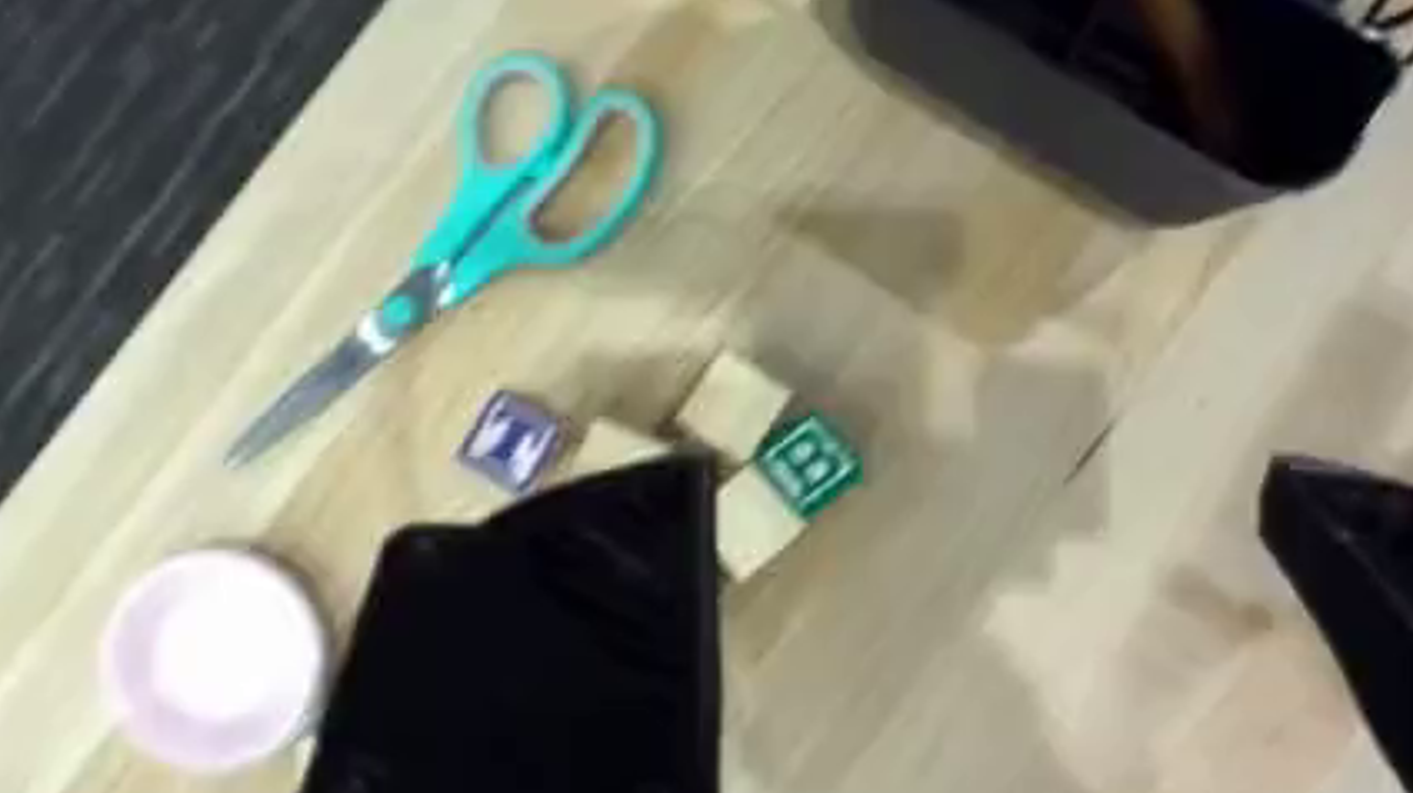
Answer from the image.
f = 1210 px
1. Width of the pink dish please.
83 mm or so.
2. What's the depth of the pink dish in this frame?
457 mm.
